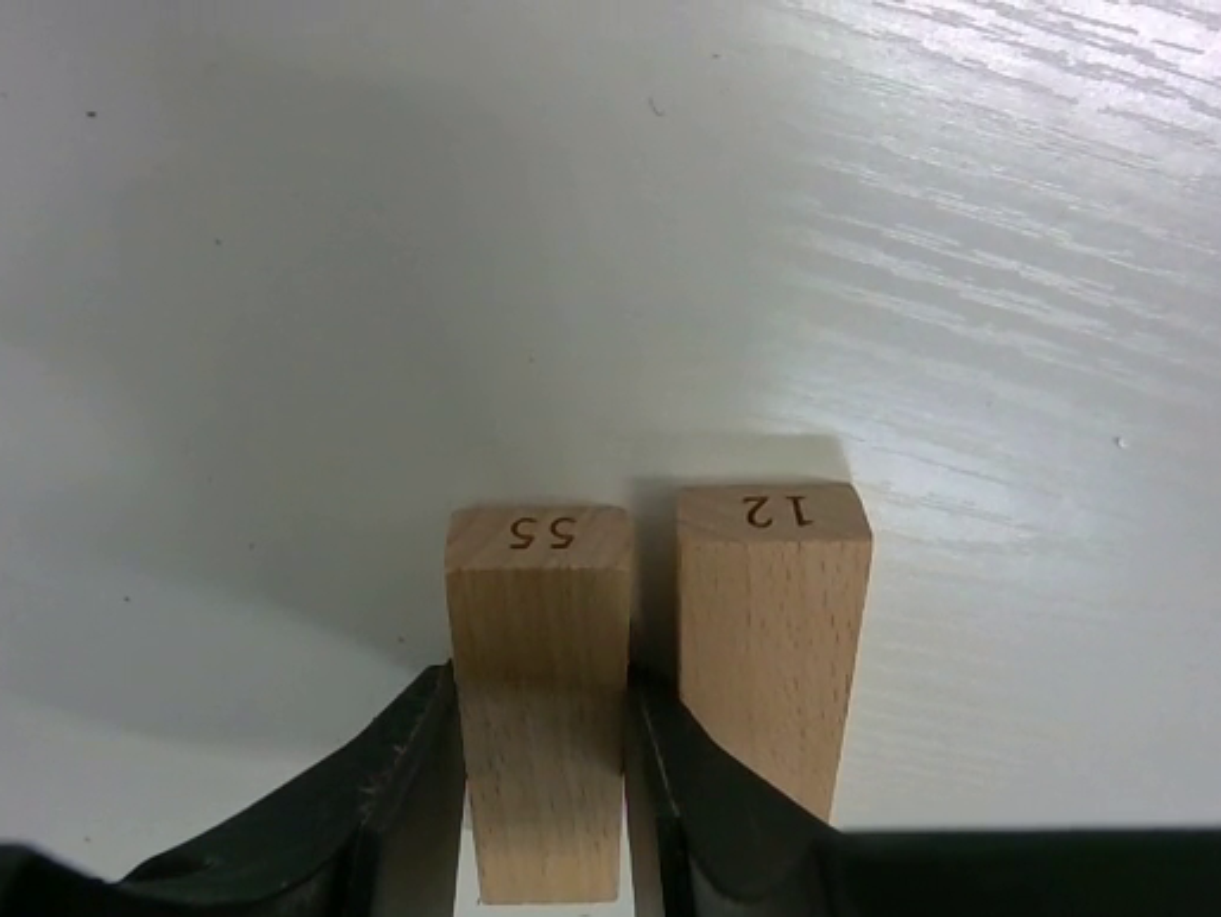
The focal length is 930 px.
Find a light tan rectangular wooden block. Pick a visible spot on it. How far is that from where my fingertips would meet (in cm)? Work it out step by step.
Where the fingertips would meet: at (544, 687), depth: about 14.9 cm
Light tan rectangular wooden block: at (538, 576), depth: about 11.8 cm
Forward = object depth - fingertip depth = 11.8 - 14.9 = -3.1 cm
Right of the fingertips: about 0.1 cm
Down from the fingertips: about -1.8 cm
Total distance = sqrt(forward^2 + right^2 + down^2) = sqrt((-3.1)^2 + 0.1^2 + (-1.8)^2) = 3.6 cm
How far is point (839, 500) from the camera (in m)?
0.121
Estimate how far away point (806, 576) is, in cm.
11.7
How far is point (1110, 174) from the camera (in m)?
0.101
